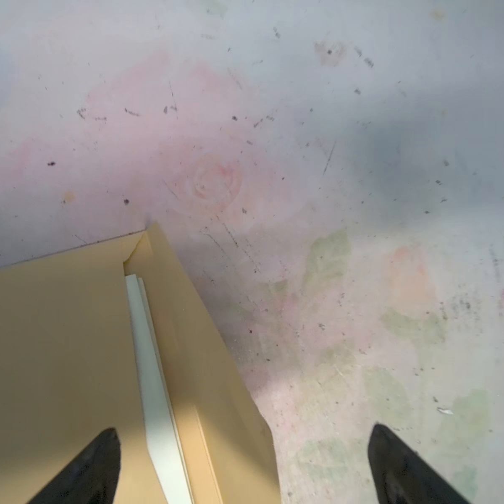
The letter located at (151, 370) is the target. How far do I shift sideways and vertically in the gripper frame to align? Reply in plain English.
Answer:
The gripper should go 50 mm left and 29 mm down.
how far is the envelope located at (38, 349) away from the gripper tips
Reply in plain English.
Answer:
125 mm away.
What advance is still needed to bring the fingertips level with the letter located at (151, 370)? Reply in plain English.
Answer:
61 mm more.
